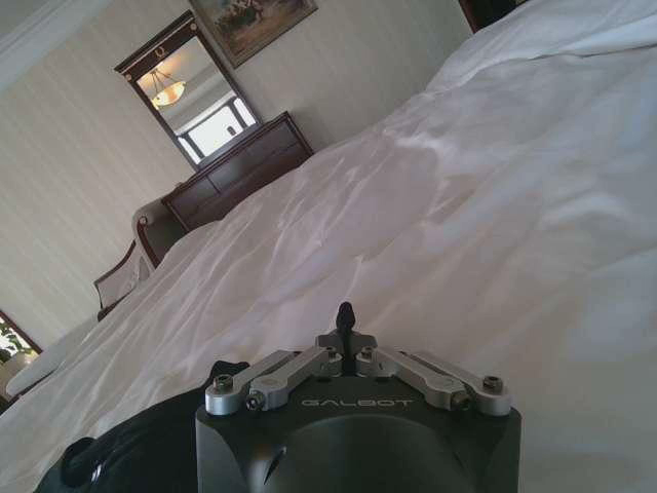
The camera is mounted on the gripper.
real distance the spot at pixel [36, 353] to the spot at pixel [494, 306]:
4.95 m.
d_depth(the spot at pixel [82, 292], the spot at pixel [151, 77]):
0.55 m.
the spot at pixel [587, 458] camera depth:
0.14 m.
